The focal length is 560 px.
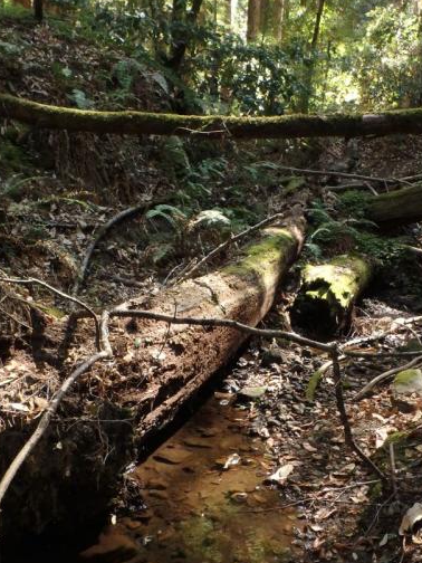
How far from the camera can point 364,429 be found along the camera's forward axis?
4.52m

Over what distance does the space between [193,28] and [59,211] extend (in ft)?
17.1

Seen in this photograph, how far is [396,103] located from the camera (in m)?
14.6

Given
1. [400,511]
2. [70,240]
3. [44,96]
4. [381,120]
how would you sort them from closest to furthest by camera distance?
[400,511], [381,120], [70,240], [44,96]

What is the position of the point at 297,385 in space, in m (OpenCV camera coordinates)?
(0.86, 1.03, 5.47)

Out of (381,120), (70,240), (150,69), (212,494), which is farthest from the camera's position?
(150,69)

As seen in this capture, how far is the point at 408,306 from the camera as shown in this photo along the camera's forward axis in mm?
6901

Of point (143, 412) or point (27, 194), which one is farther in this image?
point (27, 194)

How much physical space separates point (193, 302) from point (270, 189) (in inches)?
204

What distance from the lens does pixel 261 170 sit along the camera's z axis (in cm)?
966

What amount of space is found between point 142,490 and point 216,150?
7052mm

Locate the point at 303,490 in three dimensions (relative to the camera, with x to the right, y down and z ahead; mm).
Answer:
(675, 1532, 4033)

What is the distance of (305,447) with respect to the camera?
4564 millimetres

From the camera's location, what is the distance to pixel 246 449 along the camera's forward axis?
461 centimetres

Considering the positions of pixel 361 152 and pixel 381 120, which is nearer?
pixel 381 120

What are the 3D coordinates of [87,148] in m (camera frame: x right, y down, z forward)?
(-1.70, -1.84, 7.85)

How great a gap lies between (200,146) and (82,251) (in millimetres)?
4278

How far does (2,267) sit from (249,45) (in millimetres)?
7462

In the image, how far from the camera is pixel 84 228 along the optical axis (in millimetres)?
6714

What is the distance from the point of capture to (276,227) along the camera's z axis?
719 cm

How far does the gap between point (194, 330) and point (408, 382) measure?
1.91 metres

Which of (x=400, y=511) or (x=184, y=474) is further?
(x=184, y=474)

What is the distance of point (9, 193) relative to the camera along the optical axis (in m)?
6.41
